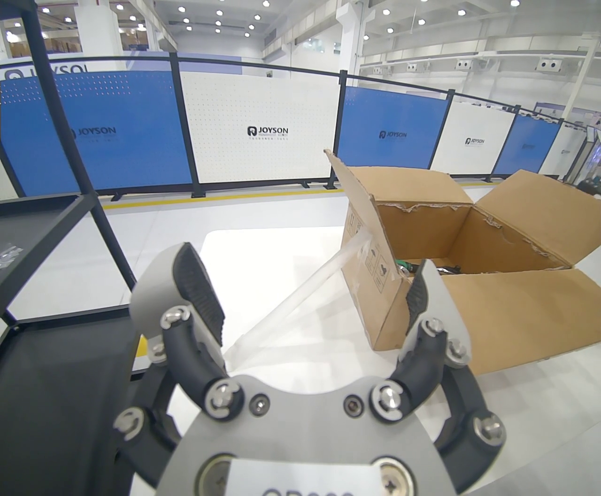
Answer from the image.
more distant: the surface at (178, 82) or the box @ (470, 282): The surface at (178, 82).
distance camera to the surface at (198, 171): 2.19 m.
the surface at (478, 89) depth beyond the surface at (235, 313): 4.03 m.
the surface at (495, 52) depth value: 4.18 m.
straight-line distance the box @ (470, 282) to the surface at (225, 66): 2.36 m.
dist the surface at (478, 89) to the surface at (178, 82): 5.79 m.
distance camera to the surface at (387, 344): 0.36 m.
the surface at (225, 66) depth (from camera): 1.81 m.
